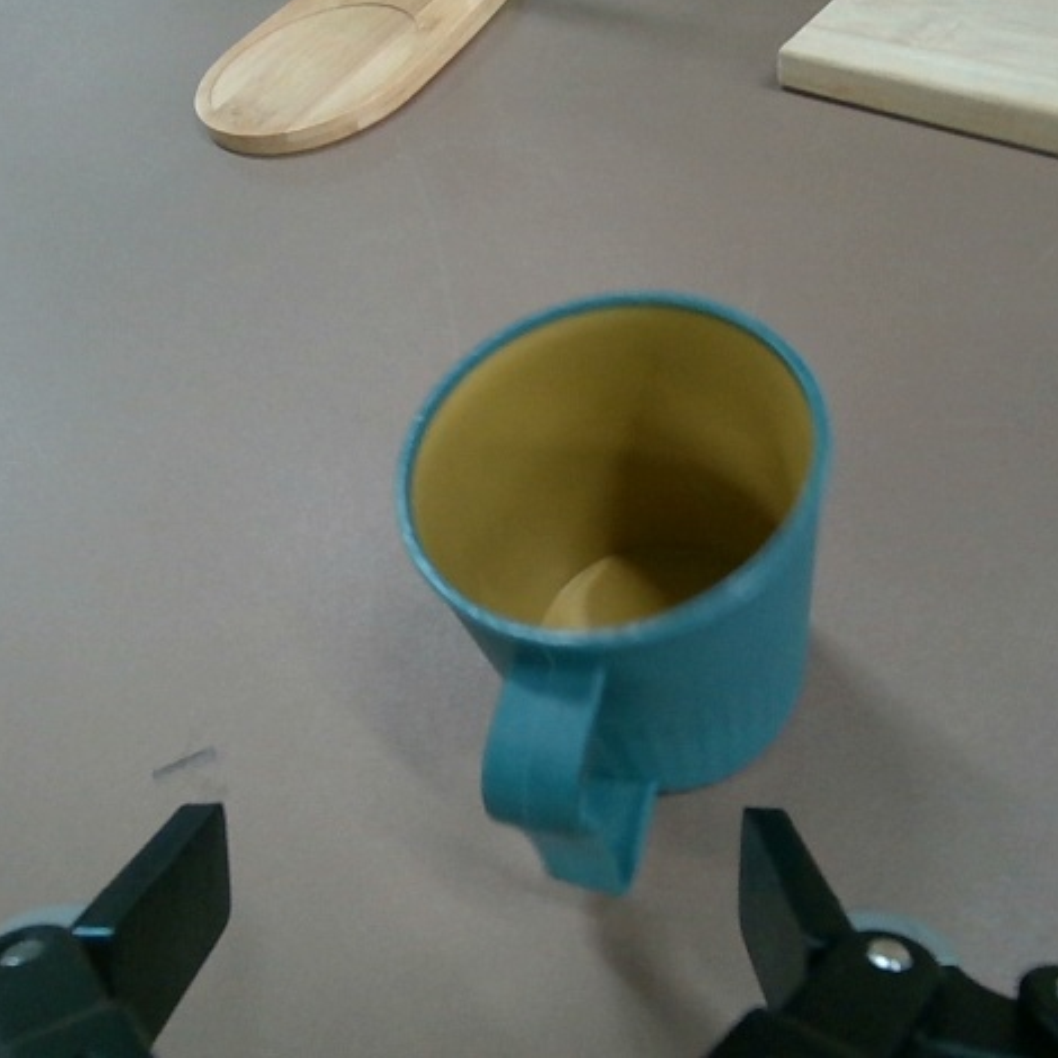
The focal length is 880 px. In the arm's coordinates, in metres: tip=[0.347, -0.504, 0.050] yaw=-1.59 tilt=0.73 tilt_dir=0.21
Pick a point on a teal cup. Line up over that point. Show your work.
Teal cup: pixel (608, 496)
Where the gripper would land: (548, 921)
Gap right in the picture ≈ 0.026 m
Gap up in the picture ≈ 0.094 m
Picture right, in the arm's axes = (cos(yaw), sin(yaw)) = (cos(-1.59), sin(-1.59)) = (-0.019, -1.000)
Picture up, in the arm's axes = (-sin(yaw), cos(yaw)) = (1.000, -0.019)
Move = gap right × picture right + gap up × picture up = 0.026 × (-0.019, -1.000) + 0.094 × (1.000, -0.019) = (0.094, -0.028) m
New position = tip + move = (0.347, -0.504) + (0.094, -0.028) = (0.441, -0.532) m
Distance to move = √(0.094² + (-0.028)²) = 0.098 m
Lined up already (within 0.02 m)? 0.098 ≥ 0.02, so no
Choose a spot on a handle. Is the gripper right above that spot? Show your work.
Handle: pixel (584, 820)
Where the gripper would land: (548, 921)
Gap right in the picture ≈ 0.021 m
Gap up in the picture ≈ 0.001 m
Picture right, in the arm's axes = (cos(yaw), sin(yaw)) = (cos(-1.59), sin(-1.59)) = (-0.019, -1.000)
Picture up, in the arm's axes = (-sin(yaw), cos(yaw)) = (1.000, -0.019)
Move = gap right × picture right + gap up × picture up = 0.021 × (-0.019, -1.000) + 0.001 × (1.000, -0.019) = (0.001, -0.021) m
New position = tip + move = (0.347, -0.504) + (0.001, -0.021) = (0.348, -0.525) m
Distance to move = √(0.001² + (-0.021)²) = 0.021 m
Lined up (within 0.02 m)? 0.021 ≥ 0.02, so no
